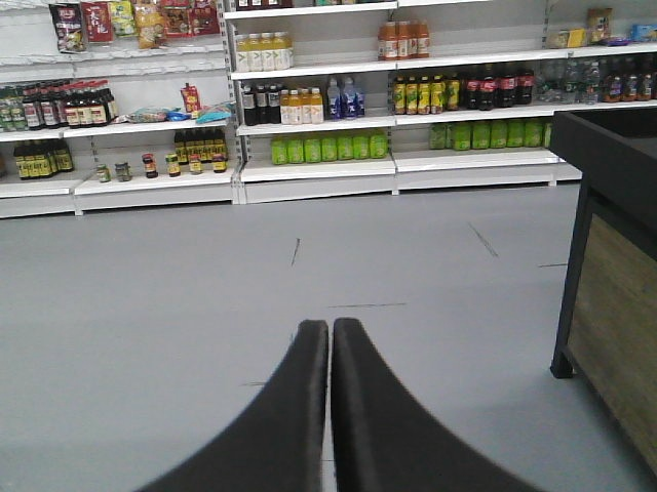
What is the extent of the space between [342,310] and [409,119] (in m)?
1.37

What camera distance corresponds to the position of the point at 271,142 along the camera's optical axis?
2.97m

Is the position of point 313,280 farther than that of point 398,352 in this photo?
Yes

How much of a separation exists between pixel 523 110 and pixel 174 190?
198.5 cm

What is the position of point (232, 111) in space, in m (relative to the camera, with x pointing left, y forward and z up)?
(0.547, 2.964, 0.696)

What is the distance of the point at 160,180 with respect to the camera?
2.90 meters

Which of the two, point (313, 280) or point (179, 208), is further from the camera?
point (179, 208)

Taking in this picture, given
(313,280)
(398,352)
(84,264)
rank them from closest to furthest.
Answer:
(398,352) < (313,280) < (84,264)

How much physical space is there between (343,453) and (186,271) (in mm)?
2172

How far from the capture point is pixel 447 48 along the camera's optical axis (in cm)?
294.2

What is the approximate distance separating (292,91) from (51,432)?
6.524 feet

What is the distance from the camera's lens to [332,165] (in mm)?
2940

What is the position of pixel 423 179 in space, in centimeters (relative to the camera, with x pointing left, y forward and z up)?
(-54.2, 284.5, 28.3)

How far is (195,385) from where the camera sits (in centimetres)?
149.7

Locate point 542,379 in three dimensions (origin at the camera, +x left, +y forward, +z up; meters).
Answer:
(-0.607, 1.438, -0.421)

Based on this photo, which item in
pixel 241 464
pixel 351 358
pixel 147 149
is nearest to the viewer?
pixel 241 464

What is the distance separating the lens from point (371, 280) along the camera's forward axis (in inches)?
78.91

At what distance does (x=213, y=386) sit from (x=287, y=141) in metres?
1.75

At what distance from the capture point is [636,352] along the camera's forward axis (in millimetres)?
1054

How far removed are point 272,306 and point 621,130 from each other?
122.7cm

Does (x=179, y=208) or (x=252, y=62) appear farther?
(x=179, y=208)

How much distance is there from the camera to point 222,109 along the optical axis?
2927 millimetres

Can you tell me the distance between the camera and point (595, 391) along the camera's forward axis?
122.8 cm
